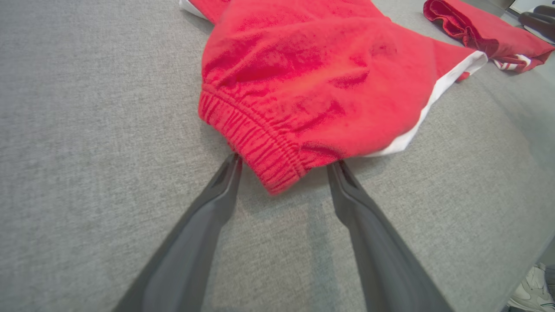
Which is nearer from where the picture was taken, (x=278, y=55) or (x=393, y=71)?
(x=278, y=55)

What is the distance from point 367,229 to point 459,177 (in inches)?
5.46

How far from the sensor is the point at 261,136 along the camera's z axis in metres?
0.091

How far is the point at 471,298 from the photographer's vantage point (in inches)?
4.60

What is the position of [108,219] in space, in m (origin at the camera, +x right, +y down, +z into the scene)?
(-0.076, 0.032, 0.091)

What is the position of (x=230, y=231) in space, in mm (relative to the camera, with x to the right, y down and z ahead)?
(-23, 40, 100)

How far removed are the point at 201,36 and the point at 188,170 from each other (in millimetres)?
125

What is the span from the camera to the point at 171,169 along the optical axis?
108 millimetres

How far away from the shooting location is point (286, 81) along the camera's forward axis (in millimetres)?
106

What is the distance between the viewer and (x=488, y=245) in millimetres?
136

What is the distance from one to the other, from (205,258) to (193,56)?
0.146 meters

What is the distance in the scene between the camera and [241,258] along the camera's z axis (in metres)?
0.096

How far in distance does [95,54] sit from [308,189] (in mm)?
172

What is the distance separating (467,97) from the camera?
0.710ft

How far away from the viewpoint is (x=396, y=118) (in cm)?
11.8

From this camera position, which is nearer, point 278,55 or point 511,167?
point 278,55

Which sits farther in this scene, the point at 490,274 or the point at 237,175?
the point at 490,274

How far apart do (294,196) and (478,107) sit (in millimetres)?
234

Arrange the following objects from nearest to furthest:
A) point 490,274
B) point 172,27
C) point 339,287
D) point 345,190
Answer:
point 345,190
point 339,287
point 490,274
point 172,27

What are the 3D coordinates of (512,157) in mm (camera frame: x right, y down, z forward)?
(221, 9, 189)

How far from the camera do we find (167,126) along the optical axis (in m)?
0.121

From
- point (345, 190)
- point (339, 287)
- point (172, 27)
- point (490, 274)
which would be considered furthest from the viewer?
point (172, 27)

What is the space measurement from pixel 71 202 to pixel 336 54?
0.152 metres
